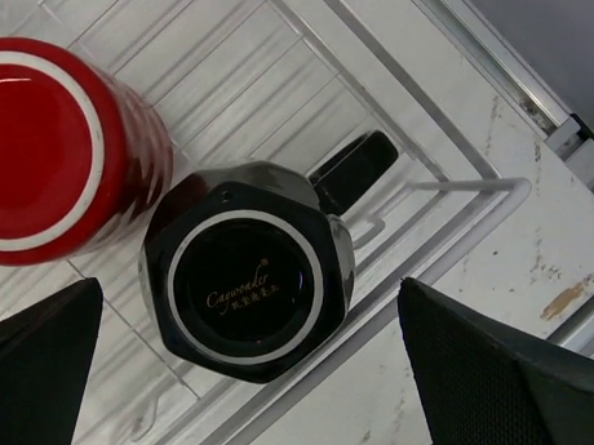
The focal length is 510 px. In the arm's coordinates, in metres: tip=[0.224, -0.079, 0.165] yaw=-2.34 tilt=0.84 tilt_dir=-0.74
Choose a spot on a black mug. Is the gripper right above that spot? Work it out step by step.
Black mug: at (247, 257)
Where the gripper would land: (245, 273)
Offset right in the picture ≈ 0.001 m
Offset up in the picture ≈ 0.005 m
Picture right, in the arm's axes = (cos(yaw), sin(yaw)) = (cos(-2.34), sin(-2.34)) = (-0.696, -0.718)
Picture up, in the arm's axes = (-sin(yaw), cos(yaw)) = (0.718, -0.696)
Move = offset right * picture right + offset up * picture up = 0.001 * (-0.696, -0.718) + 0.005 * (0.718, -0.696) = (0.003, -0.004) m
New position = tip + move = (0.224, -0.079) + (0.003, -0.004) = (0.227, -0.083) m
Distance to move = sqrt(0.003^2 + (-0.004)^2) = 0.005 m
Lined up (within 0.02 m)? 0.005 < 0.02, so yes
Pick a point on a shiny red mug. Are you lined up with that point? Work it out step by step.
Shiny red mug: at (35, 159)
Where the gripper would land: (245, 273)
Offset right in the picture ≈ -0.075 m
Offset up in the picture ≈ 0.036 m
Picture right, in the arm's axes = (cos(yaw), sin(yaw)) = (cos(-2.34), sin(-2.34)) = (-0.696, -0.718)
Picture up, in the arm's axes = (-sin(yaw), cos(yaw)) = (0.718, -0.696)
Move = offset right * picture right + offset up * picture up = -0.075 * (-0.696, -0.718) + 0.036 * (0.718, -0.696) = (0.078, 0.029) m
New position = tip + move = (0.224, -0.079) + (0.078, 0.029) = (0.302, -0.050) m
Distance to move = sqrt(0.078^2 + 0.029^2) = 0.083 m
Lined up (within 0.02 m)? 0.083 >= 0.02, so no
